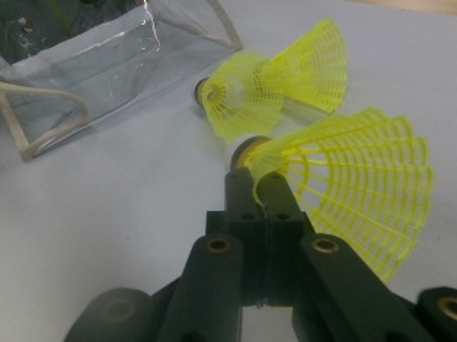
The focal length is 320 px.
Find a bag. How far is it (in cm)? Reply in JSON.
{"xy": [147, 37], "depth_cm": 42.9}
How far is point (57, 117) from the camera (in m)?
0.318
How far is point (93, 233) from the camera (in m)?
0.210
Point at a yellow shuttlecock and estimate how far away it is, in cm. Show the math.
Pixel: (243, 90)
Opposite edges: (207, 112), (345, 59)
Size in the image = √((345 − 207)² + (112 − 59)²) = 148 px
Real size ≈ 11.3 cm
Depth = focal length × real size / size in the image = 320 × 11.3 / 148 = 24.4 cm
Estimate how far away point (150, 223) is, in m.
0.206
